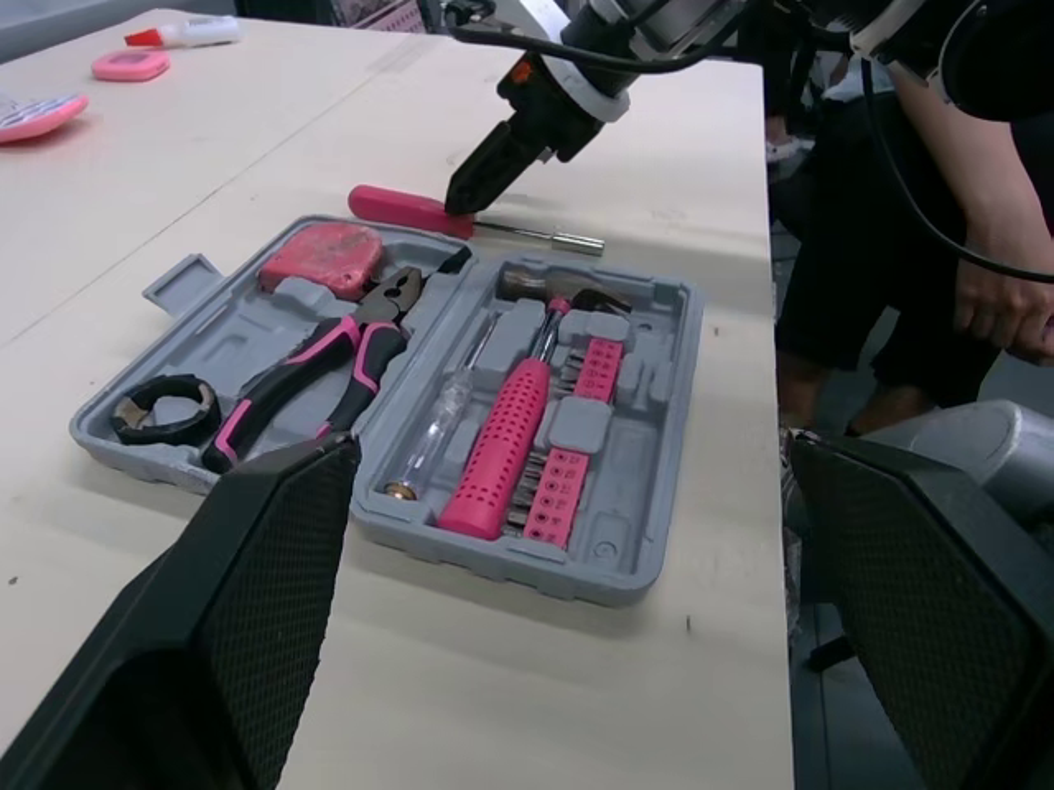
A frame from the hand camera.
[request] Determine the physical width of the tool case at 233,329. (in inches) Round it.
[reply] 5 in
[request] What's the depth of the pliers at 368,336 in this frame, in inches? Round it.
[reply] 12 in
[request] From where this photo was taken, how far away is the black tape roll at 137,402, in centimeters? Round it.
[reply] 28 cm
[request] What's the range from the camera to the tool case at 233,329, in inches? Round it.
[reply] 13 in
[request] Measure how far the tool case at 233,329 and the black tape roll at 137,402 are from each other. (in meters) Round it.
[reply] 0.06 m
